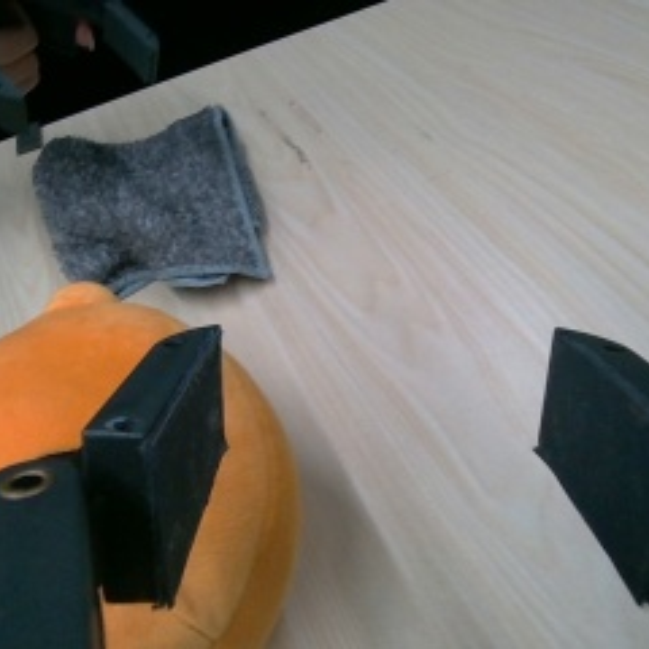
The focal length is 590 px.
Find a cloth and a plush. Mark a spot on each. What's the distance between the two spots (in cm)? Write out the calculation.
Cloth: pixel (150, 201), depth ≈ 33.7 cm
Plush: pixel (6, 409), depth ≈ 15.5 cm
Difference across the image ≈ 9.5 cm
Depth difference = 33.7 - 15.5 = 18.2 cm
Total distance = √(difference across the image² + depth difference²) = √(9.5² + 18.2²) = 20.5 cm
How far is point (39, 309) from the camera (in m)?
0.348
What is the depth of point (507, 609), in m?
0.203
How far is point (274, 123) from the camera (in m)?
0.446
